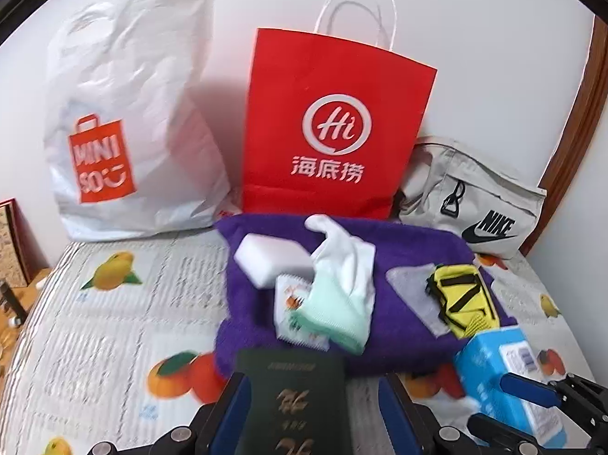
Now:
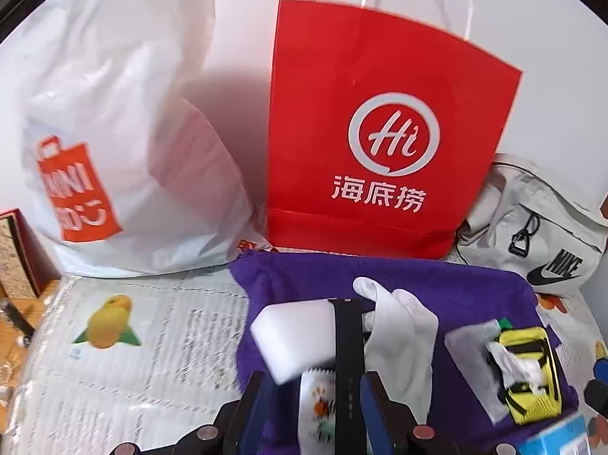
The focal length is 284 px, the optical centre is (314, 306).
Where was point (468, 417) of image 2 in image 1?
[413, 330]
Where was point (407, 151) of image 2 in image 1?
[347, 136]
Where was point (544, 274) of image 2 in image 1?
[477, 232]
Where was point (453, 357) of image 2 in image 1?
[394, 288]
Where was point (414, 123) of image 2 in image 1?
[351, 114]
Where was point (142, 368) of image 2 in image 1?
[143, 300]
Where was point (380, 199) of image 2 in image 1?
[328, 173]
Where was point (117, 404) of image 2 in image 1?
[120, 328]
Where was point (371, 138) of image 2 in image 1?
[320, 127]
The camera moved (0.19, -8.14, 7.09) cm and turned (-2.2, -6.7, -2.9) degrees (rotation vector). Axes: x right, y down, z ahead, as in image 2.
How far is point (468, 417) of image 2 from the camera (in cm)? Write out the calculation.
In image 1: (413, 330)
Lens distortion: too large to triangulate
Depth by eye ≈ 22.3 cm
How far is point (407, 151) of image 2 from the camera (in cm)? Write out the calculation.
In image 1: (347, 136)
Lens distortion: too large to triangulate
Depth by eye ≈ 22.5 cm
